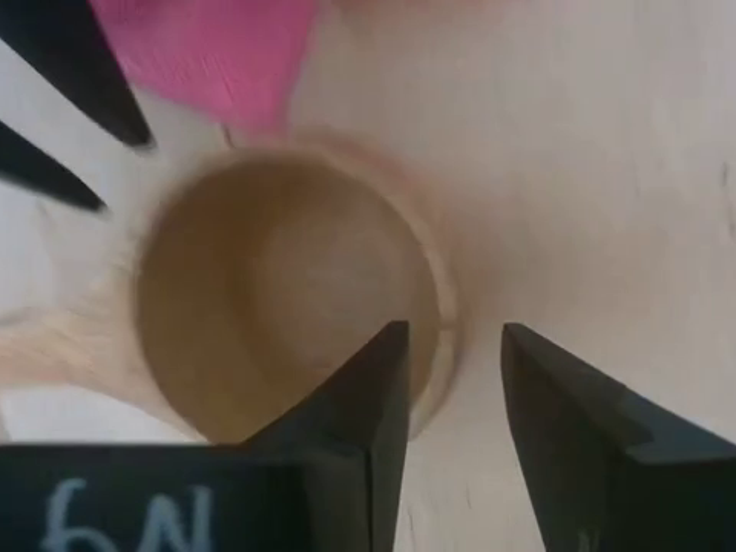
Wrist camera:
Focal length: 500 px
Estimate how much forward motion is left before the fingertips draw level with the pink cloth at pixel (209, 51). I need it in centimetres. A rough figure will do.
11 cm.
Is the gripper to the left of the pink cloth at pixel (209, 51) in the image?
No.
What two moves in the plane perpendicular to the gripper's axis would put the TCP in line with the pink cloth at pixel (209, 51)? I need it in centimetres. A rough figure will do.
8 cm to the left and 7 cm up.
